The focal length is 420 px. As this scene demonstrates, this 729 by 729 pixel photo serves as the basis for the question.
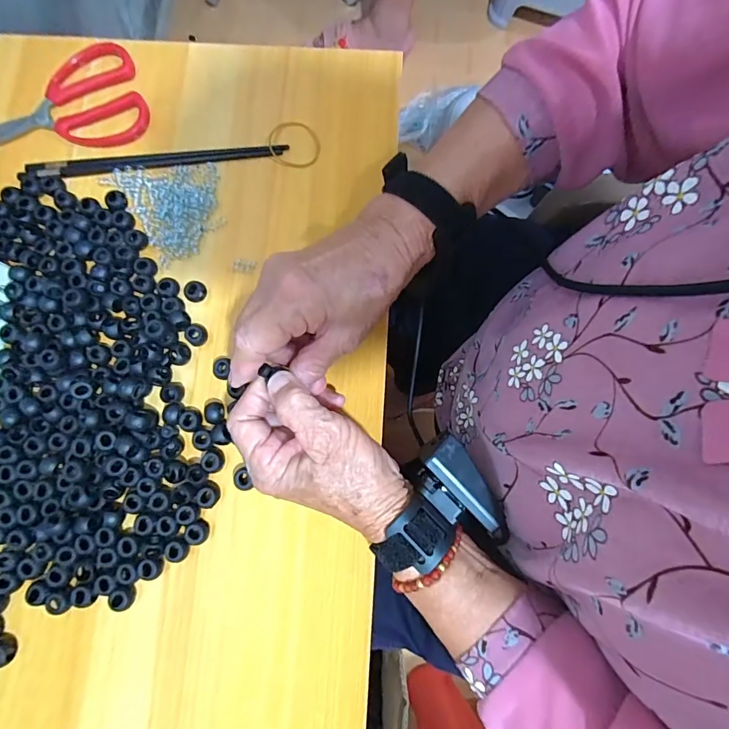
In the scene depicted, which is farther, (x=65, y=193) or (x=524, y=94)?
(x=65, y=193)

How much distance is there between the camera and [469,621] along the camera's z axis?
241mm

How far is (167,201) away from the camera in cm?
36.3

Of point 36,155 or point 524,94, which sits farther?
point 36,155

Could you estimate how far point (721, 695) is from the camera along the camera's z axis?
0.533 ft

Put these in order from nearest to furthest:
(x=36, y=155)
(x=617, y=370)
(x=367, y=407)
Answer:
(x=617, y=370)
(x=367, y=407)
(x=36, y=155)

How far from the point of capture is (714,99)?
0.688 ft

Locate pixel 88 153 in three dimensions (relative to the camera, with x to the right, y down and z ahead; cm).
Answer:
(-25.4, -19.4, 38.2)

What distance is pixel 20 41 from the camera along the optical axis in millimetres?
409

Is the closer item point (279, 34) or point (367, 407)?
point (367, 407)

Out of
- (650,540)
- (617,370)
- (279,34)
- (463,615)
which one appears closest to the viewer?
(650,540)

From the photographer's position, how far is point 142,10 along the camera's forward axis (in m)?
0.950

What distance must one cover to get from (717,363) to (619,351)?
45 mm

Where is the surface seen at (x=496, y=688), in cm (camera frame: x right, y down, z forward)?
(7.4, 18.1, 23.2)

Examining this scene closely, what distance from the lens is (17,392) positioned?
331 mm

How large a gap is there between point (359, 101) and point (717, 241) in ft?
1.086

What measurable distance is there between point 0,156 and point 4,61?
0.364ft

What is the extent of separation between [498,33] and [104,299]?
3.897 feet

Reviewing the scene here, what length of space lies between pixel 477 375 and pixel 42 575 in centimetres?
37.3

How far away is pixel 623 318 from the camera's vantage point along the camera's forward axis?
0.215 m

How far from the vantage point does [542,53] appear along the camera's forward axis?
0.253m

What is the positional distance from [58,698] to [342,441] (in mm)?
288

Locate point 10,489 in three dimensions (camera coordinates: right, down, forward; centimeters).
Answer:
(-27.1, 9.6, 31.8)
